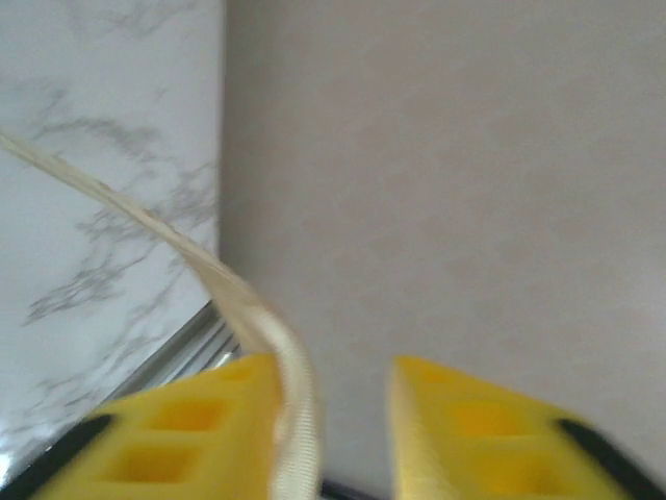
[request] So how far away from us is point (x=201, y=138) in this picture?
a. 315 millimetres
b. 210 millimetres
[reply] a
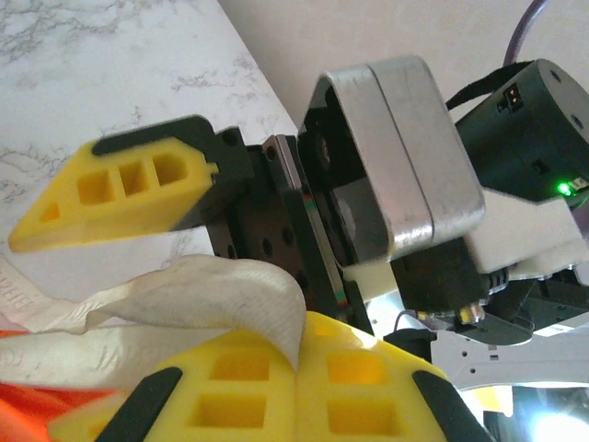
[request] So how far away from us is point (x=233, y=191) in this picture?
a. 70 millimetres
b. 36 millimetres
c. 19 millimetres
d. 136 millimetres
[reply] d
